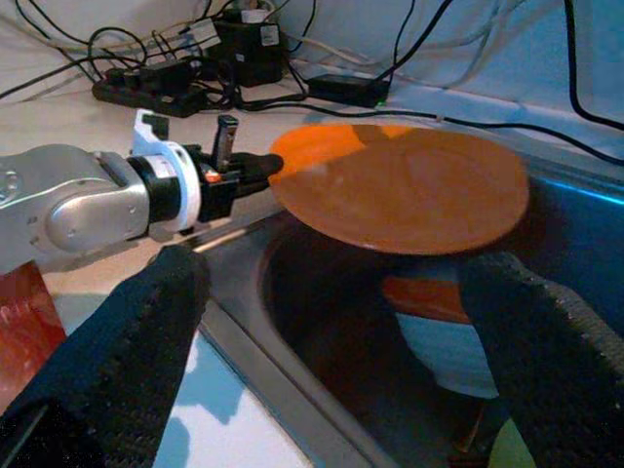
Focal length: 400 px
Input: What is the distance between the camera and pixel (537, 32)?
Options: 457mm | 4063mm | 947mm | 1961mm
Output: 457mm
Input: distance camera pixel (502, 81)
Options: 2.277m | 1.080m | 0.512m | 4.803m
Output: 0.512m
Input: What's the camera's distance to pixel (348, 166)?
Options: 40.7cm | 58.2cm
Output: 40.7cm
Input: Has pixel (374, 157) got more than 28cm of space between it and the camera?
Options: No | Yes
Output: Yes
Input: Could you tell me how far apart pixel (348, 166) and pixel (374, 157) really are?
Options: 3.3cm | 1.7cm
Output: 3.3cm
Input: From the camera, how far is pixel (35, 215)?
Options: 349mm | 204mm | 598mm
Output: 204mm
